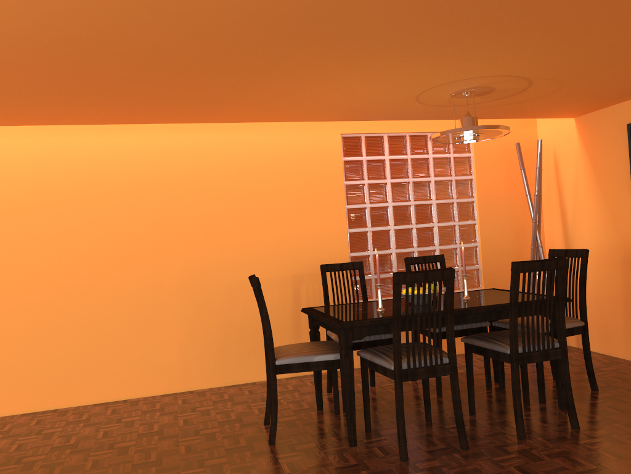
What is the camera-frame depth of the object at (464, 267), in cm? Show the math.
Opposite edges: (462, 242), (466, 300)
Physical span across the line of sight ≈ 32.2 cm
Span in the image = √((466 − 462)² + (300 − 242)²) = 58 px
Focal length ≈ 550 px
Depth = focal length × physical span / span in the image = 550 × 32.2 / 58 = 305.3 cm
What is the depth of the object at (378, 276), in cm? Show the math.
Opposite edges: (376, 249), (378, 312)
Physical span across the line of sight ≈ 32.3 cm
Span in the image = √((378 − 376)² + (312 − 249)²) = 63 px
Depth = focal length × physical span / span in the image = 550 × 32.3 / 63 = 282.0 cm
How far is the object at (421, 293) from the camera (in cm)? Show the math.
Opposite edges: (401, 293), (445, 293)
Physical span across the line of sight ≈ 23.9 cm
Span in the image = 445 − 401 = 44 px
Depth = focal length × physical span / span in the image = 550 × 23.9 / 44 = 298.8 cm
